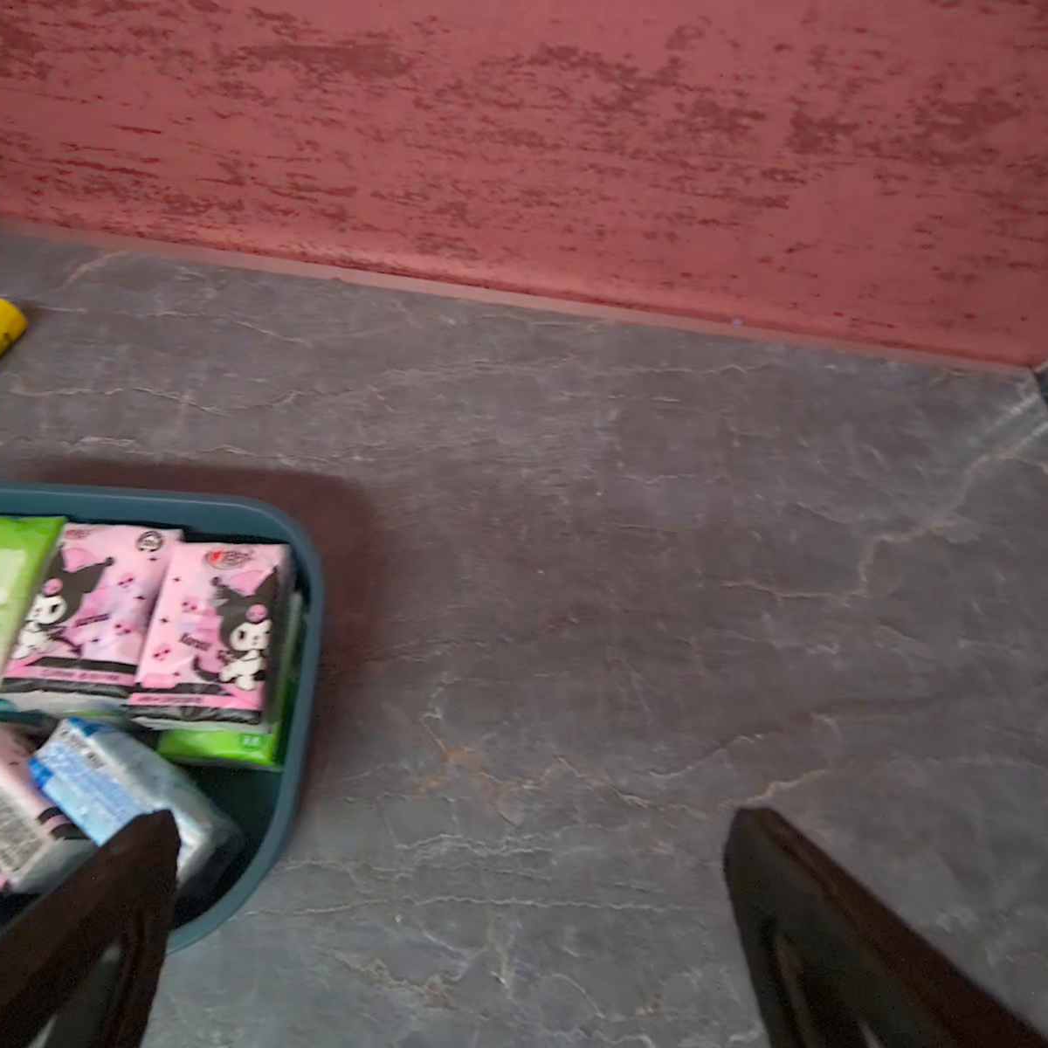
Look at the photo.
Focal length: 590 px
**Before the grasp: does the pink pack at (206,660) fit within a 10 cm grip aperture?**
yes

